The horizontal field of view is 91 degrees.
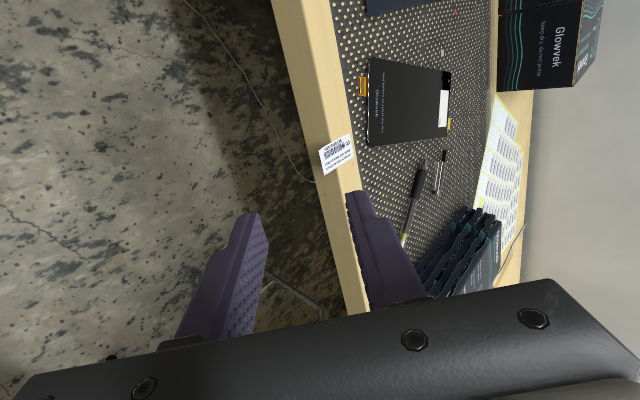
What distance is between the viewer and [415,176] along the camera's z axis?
336 millimetres

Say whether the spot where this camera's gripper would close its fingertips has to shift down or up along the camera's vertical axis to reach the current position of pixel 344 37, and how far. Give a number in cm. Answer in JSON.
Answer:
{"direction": "up", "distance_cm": 12.8}

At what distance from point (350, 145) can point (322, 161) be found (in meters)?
0.04

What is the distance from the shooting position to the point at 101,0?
715mm

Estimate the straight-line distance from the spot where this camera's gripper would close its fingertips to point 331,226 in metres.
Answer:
0.14

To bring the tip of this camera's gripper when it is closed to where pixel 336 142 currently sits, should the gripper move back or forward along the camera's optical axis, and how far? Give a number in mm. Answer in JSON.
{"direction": "forward", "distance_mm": 88}

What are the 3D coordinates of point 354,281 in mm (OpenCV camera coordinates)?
(33, 78, 302)

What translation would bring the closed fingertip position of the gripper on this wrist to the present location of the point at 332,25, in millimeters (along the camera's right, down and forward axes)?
(16, -131, 67)

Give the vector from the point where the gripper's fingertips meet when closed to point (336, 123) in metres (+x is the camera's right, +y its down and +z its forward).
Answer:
(0.020, -0.067, 0.085)

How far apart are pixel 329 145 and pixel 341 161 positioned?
0.02m

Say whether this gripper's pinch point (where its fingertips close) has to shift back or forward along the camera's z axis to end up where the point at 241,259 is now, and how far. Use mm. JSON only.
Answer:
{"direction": "back", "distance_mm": 38}

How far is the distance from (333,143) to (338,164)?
0.02 meters

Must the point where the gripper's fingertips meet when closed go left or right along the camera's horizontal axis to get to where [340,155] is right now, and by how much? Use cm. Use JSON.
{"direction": "right", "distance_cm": 2.3}

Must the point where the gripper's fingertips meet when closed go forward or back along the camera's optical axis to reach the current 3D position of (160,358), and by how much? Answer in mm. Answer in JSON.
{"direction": "back", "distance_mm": 88}

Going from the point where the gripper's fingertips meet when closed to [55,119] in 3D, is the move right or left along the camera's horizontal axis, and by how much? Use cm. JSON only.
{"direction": "left", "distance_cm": 57.2}

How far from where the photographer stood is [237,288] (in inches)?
4.06

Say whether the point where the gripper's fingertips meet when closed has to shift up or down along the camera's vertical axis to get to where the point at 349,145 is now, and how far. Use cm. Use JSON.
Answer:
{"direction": "up", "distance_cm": 5.3}

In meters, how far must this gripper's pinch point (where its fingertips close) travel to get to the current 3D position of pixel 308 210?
1.15

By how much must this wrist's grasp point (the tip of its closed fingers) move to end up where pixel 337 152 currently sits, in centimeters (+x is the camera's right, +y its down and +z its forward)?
(2.1, -4.6, 9.1)

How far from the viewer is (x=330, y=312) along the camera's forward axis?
4.992ft
